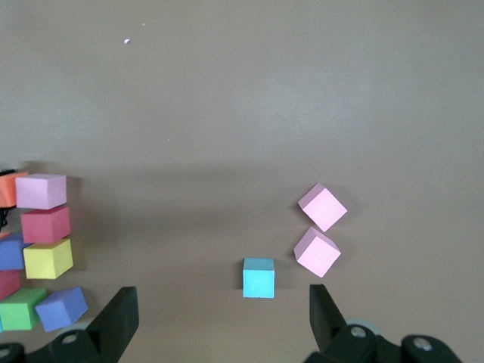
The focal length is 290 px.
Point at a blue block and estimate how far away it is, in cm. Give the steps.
Position in the image: (259, 274)
Edge pixels: (259, 258), (259, 297)
Apparent size = 297 - 258 = 39 px
Physical size ≈ 7.7 cm
Depth = focal length · physical size / apparent size = 290 · 7.7 / 39 = 57.3 cm
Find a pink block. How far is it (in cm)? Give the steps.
Position in the image: (316, 252)
Edge pixels: (300, 240), (331, 264)
Apparent size = √((331 - 300)² + (264 - 240)²) = 39 px
Physical size ≈ 7.5 cm
Depth = focal length · physical size / apparent size = 290 · 7.5 / 39 = 55.8 cm
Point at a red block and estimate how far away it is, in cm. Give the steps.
Position in the image: (42, 226)
Edge pixels: (44, 210), (49, 242)
Apparent size = √((49 - 44)² + (242 - 210)²) = 32 px
Physical size ≈ 6.4 cm
Depth = focal length · physical size / apparent size = 290 · 6.4 / 32 = 58.0 cm
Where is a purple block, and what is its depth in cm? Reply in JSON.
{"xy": [39, 190], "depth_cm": 55.7}
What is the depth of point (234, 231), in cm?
61.6
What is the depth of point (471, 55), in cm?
54.3
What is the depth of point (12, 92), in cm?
58.8
